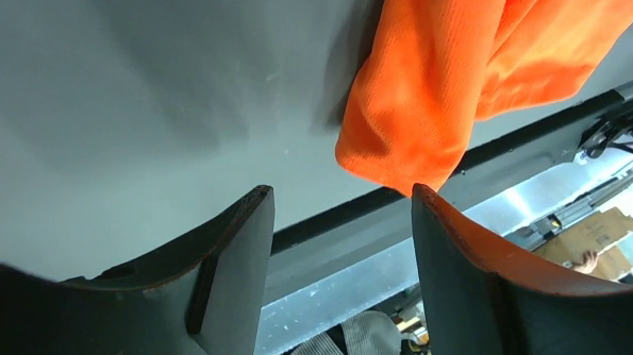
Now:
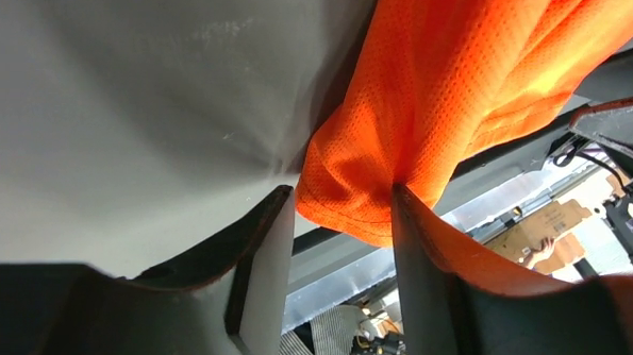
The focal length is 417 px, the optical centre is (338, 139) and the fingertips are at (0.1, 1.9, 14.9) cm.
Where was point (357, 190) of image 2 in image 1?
[393, 142]
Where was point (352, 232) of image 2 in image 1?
[394, 184]
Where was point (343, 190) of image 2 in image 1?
[381, 142]
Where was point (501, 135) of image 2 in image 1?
[520, 100]
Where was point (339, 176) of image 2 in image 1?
[376, 127]
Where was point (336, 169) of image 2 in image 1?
[373, 119]
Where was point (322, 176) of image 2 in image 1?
[362, 127]
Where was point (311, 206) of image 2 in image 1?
[354, 159]
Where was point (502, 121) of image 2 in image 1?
[521, 86]
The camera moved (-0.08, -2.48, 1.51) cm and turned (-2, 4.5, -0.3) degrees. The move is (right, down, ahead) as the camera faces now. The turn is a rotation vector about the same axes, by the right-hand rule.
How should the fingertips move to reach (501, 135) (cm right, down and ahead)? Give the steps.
Match in image 1: (520, 100)
Lens distortion: small
With the camera's turn undone = (520, 100) rotated by (2, -4.5, 0.3) degrees = (483, 88)
Parallax in y = 88 - 135 = -47 px
Pixels from centre = 88 - 139 = -51 px
Depth = (focal length · move down - pixels from centre · move ahead) / parallax = (417 · (-2.48) - (-51) · 1.51) / (-47) = (-1034.16 - (-77.01)) / (-47) = -957.15 / (-47) = 20.4 cm
Right of the camera = (x - centre x) · depth / focal length = (501 - 338) · 20.4 / 417 = 8.0 cm
Down from the camera = (y - centre y) · depth / focal length = (135 - 139) · 20.4 / 417 = -0.2 cm
From the fingertips = (right, down, depth) - fingertips = (8.0, -0.2, 20.4) - (0.1, 1.9, 14.9) = (7.9, -2.1, 5.5) cm
Between the fingers? no
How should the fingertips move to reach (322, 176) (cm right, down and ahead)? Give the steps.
Match in image 1: (362, 127)
Lens distortion: small
With the camera's turn undone = (362, 127) rotated by (2, -4.5, 0.3) degrees = (329, 112)
Parallax in y = 112 - 176 = -64 px
Pixels from centre = 112 - 139 = -27 px
Depth = (focal length · move down - pixels from centre · move ahead) / parallax = (417 · (-2.48) - (-27) · 1.51) / (-64) = (-1034.16 - (-40.77)) / (-64) = -993.39 / (-64) = 15.5 cm
Right of the camera = (x - centre x) · depth / focal length = (322 - 338) · 15.5 / 417 = -0.6 cm
Down from the camera = (y - centre y) · depth / focal length = (176 - 139) · 15.5 / 417 = 1.4 cm
From the fingertips = (right, down, depth) - fingertips = (-0.6, 1.4, 15.5) - (0.1, 1.9, 14.9) = (-0.7, -0.5, 0.6) cm
Between the fingers? maybe
